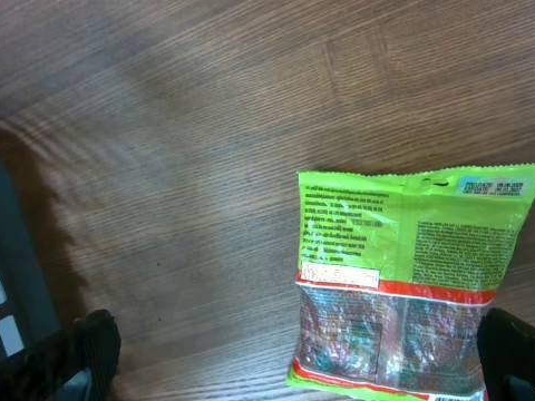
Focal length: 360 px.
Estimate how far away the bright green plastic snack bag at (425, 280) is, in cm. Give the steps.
True size ≈ 12.3 cm
Edge pixels: (298, 273), (498, 284)
Size in the image = √((498 − 298)² + (284 − 273)²) = 200 px
Depth = focal length × true size ÷ size in the image = 360 × 12.3 ÷ 200 = 22.1 cm
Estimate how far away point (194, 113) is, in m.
0.26
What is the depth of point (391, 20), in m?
0.23
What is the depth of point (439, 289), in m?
0.22
